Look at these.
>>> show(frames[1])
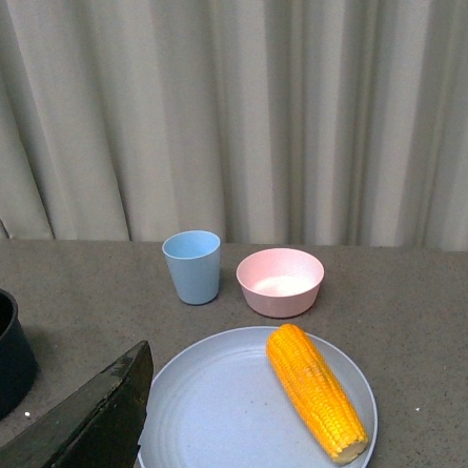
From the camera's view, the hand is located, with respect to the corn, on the left.
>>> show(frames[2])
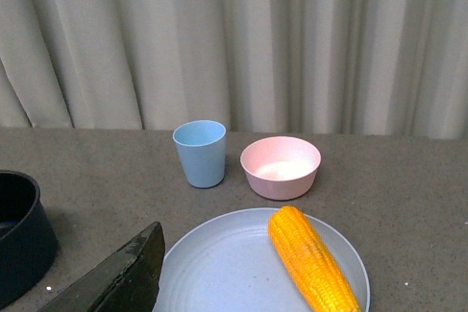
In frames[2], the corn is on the right.
